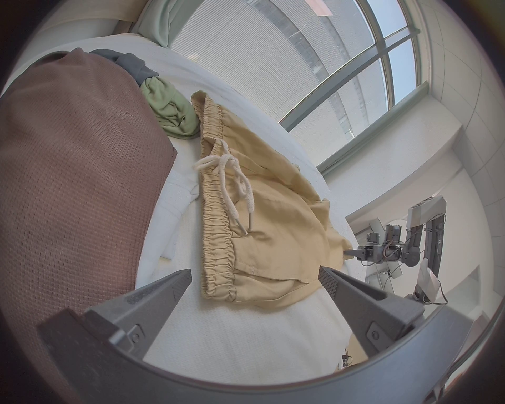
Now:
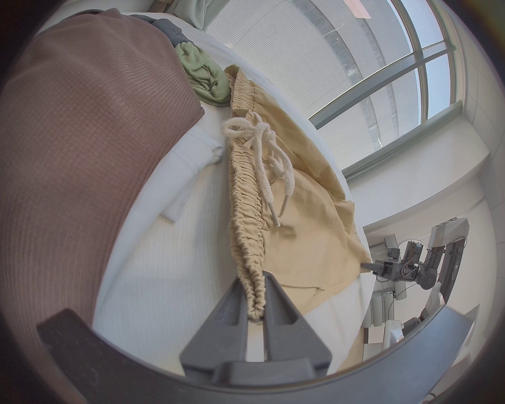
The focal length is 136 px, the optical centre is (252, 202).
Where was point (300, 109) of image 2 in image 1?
[269, 113]
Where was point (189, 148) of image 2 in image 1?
[170, 197]
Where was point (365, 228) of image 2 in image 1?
[348, 218]
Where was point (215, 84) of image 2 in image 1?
[183, 119]
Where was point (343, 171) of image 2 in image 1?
[319, 167]
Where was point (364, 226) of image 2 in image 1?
[347, 216]
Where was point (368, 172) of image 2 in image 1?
[343, 164]
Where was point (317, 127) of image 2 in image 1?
[288, 129]
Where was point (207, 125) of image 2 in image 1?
[181, 163]
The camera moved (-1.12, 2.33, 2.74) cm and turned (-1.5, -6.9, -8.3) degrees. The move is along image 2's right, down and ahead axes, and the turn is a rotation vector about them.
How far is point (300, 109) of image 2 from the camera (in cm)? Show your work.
Match in image 1: (269, 113)
Lens distortion: too large to triangulate
Depth ≈ 113.1 cm
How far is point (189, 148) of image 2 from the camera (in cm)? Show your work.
Match in image 1: (170, 197)
Lens distortion: too large to triangulate
Depth ≈ 9.4 cm
